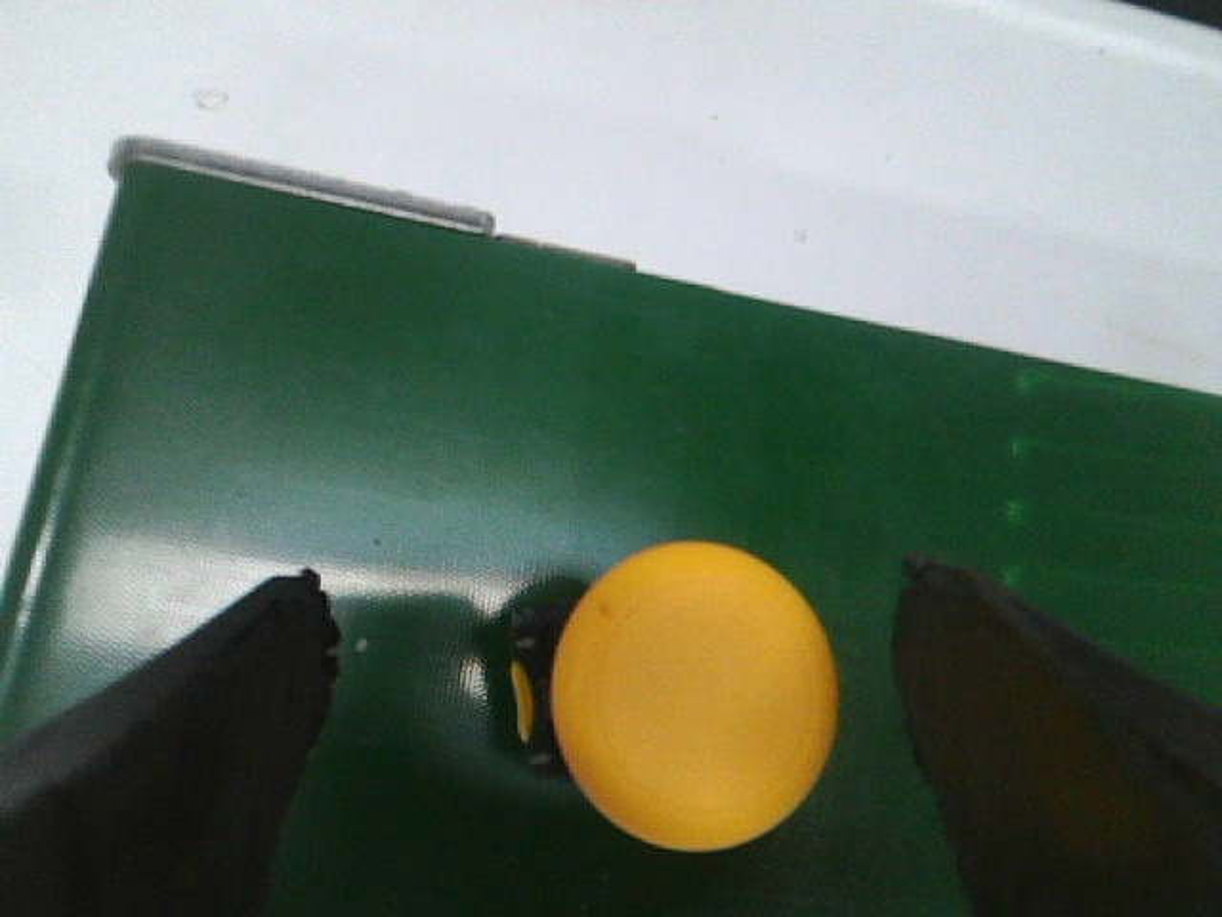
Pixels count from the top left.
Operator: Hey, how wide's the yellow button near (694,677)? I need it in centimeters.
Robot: about 3.9 cm
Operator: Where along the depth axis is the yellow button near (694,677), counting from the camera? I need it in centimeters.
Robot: about 12.4 cm
